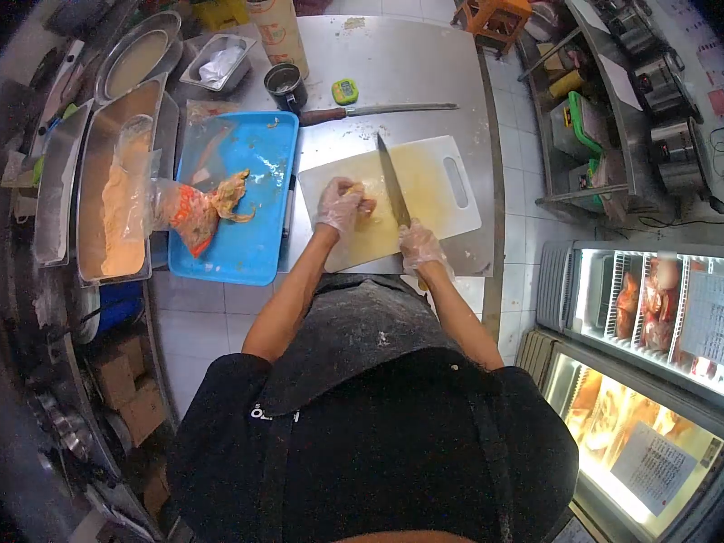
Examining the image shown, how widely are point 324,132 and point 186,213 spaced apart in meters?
0.368

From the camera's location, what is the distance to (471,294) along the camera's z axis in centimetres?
149.2

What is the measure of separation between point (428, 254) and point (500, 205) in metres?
1.152

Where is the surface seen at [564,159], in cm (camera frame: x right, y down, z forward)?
(118.5, -66.9, 121.1)

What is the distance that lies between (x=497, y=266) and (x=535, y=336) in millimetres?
495

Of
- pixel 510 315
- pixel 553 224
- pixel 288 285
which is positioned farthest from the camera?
pixel 510 315

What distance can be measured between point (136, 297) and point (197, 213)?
3.621ft

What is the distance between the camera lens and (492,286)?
1.480 metres

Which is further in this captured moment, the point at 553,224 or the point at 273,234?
the point at 553,224

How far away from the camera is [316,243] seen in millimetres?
466

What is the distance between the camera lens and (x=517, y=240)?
1466 millimetres

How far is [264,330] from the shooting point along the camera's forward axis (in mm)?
412

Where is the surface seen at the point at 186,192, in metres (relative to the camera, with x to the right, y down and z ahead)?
(-0.386, -0.176, 0.506)

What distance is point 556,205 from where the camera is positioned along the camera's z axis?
1286mm

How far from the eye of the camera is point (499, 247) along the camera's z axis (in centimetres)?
144.7

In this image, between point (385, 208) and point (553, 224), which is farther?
point (553, 224)

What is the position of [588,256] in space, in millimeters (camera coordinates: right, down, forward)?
(1211, -89, 1125)

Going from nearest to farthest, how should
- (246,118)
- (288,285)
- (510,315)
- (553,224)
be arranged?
(288,285), (246,118), (553,224), (510,315)

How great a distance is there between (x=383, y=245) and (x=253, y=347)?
0.355m

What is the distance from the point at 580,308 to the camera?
45.30 inches

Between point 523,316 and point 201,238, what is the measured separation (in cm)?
167.9

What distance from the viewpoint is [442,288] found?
0.501 meters

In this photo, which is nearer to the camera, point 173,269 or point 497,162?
point 173,269
